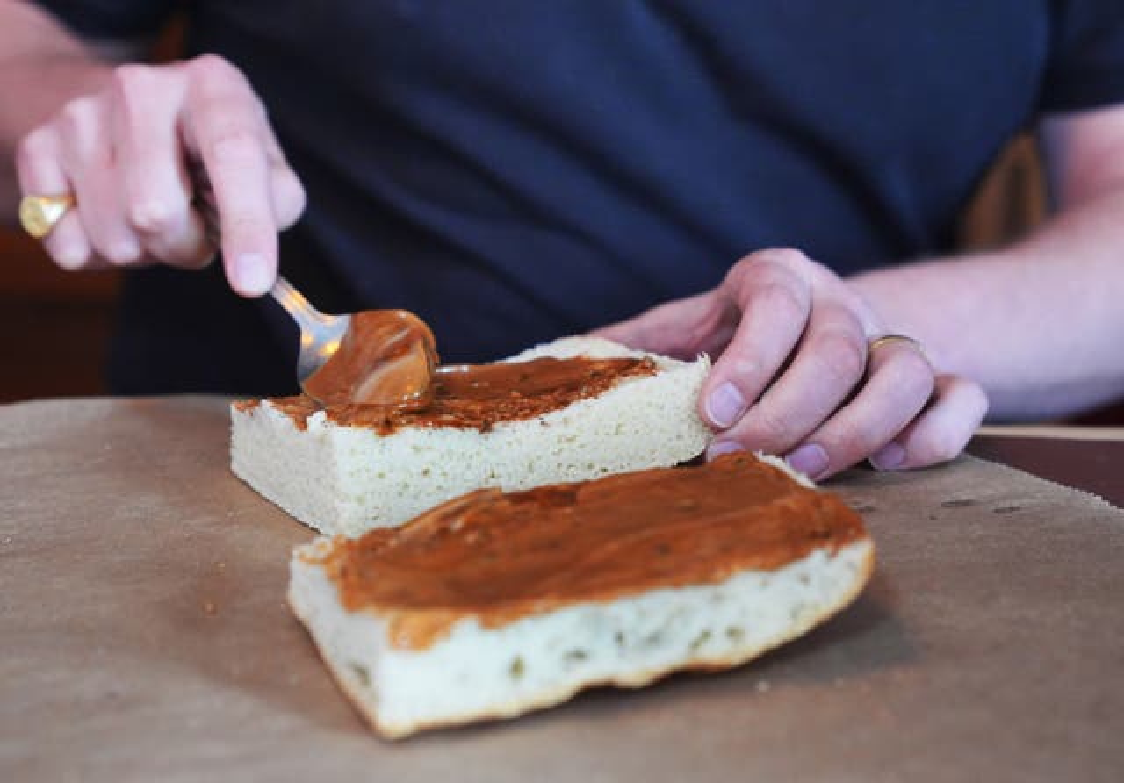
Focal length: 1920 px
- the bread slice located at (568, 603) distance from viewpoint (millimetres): 429
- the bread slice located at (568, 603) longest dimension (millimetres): 129
